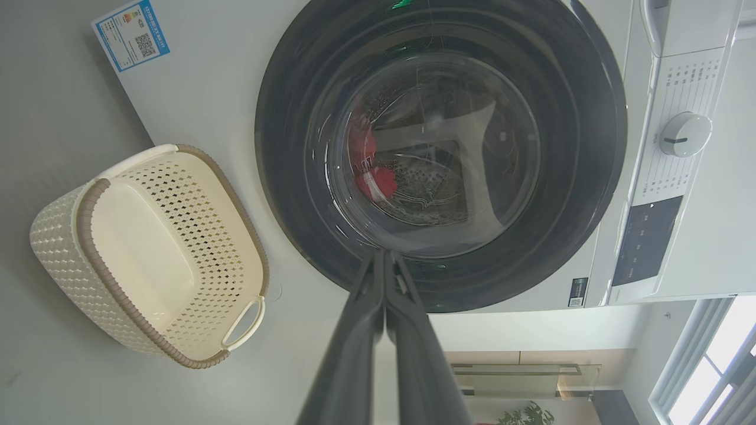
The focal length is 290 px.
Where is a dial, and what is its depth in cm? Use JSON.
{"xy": [683, 135], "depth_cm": 29.8}
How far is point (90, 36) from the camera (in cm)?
34.4
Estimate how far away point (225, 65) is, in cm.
34.6
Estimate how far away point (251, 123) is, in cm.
38.2
